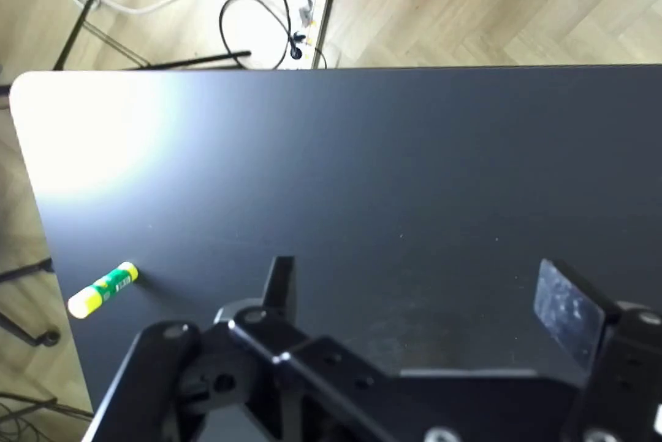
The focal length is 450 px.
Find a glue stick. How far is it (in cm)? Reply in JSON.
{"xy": [103, 289], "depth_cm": 64.8}
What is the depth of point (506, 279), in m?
0.591
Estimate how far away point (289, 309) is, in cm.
13.6
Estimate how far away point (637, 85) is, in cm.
48.0
